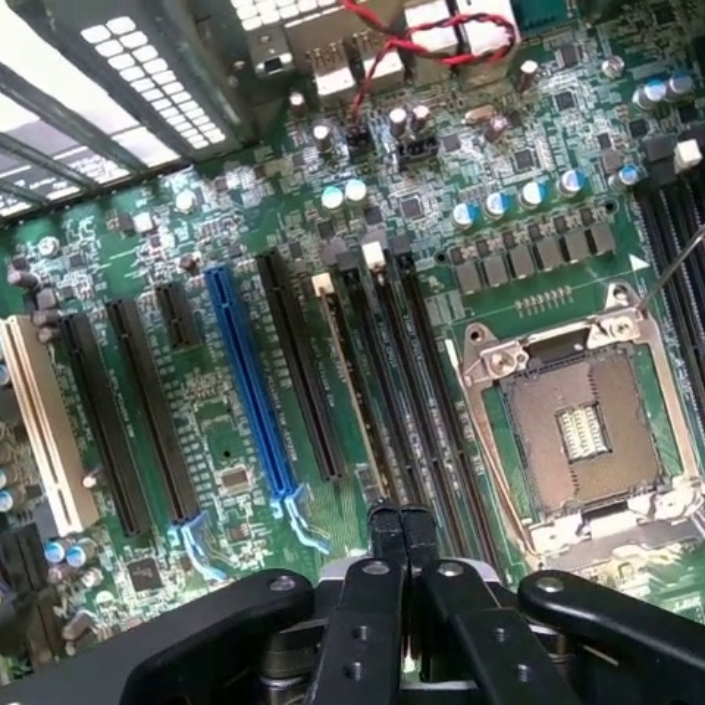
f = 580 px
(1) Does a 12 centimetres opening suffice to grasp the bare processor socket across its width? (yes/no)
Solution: Yes
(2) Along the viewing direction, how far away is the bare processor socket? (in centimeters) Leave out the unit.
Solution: 22
